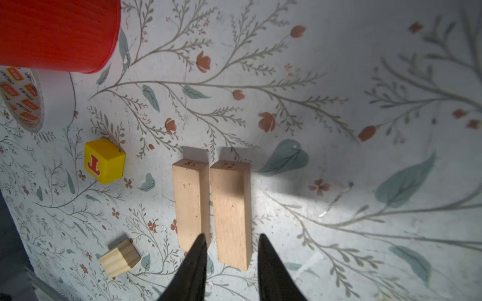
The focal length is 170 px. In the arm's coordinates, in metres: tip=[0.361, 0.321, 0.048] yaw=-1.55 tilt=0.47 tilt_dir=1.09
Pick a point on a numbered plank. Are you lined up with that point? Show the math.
Numbered plank: pixel (230, 173)
Spot straight below the gripper: (243, 218)
Offset right in the picture: about -0.009 m
Offset up in the picture: about 0.029 m
Picture right, in the arm's axes = (cos(yaw), sin(yaw)) = (cos(-1.55), sin(-1.55)) = (0.021, -1.000)
Picture up, in the arm's axes = (-sin(yaw), cos(yaw)) = (1.000, 0.021)
Move = offset right * picture right + offset up * picture up = -0.009 * (0.021, -1.000) + 0.029 * (1.000, 0.021) = (0.029, 0.010) m
New position = tip + move = (0.361, 0.321) + (0.029, 0.010) = (0.390, 0.331) m
Distance to move = sqrt(0.029^2 + 0.010^2) = 0.031 m
Lined up (within 0.02 m)? 0.031 >= 0.02, so no
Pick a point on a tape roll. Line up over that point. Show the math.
Tape roll: pixel (44, 99)
Spot straight below the gripper: (243, 218)
Offset right in the picture: about -0.189 m
Offset up in the picture: about 0.073 m
Picture right, in the arm's axes = (cos(yaw), sin(yaw)) = (cos(-1.55), sin(-1.55)) = (0.021, -1.000)
Picture up, in the arm's axes = (-sin(yaw), cos(yaw)) = (1.000, 0.021)
Move = offset right * picture right + offset up * picture up = -0.189 * (0.021, -1.000) + 0.073 * (1.000, 0.021) = (0.069, 0.191) m
New position = tip + move = (0.361, 0.321) + (0.069, 0.191) = (0.430, 0.512) m
Distance to move = sqrt(0.069^2 + 0.191^2) = 0.203 m
Lined up before the move (within 0.02 m)? 0.203 >= 0.02, so no
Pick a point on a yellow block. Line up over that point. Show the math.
Yellow block: pixel (104, 159)
Spot straight below the gripper: (243, 218)
Offset right in the picture: about -0.129 m
Offset up in the picture: about 0.025 m
Picture right, in the arm's axes = (cos(yaw), sin(yaw)) = (cos(-1.55), sin(-1.55)) = (0.021, -1.000)
Picture up, in the arm's axes = (-sin(yaw), cos(yaw)) = (1.000, 0.021)
Move = offset right * picture right + offset up * picture up = -0.129 * (0.021, -1.000) + 0.025 * (1.000, 0.021) = (0.022, 0.130) m
New position = tip + move = (0.361, 0.321) + (0.022, 0.130) = (0.383, 0.451) m
Distance to move = sqrt(0.022^2 + 0.130^2) = 0.132 m
Lined up before the move (within 0.02 m)? 0.132 >= 0.02, so no
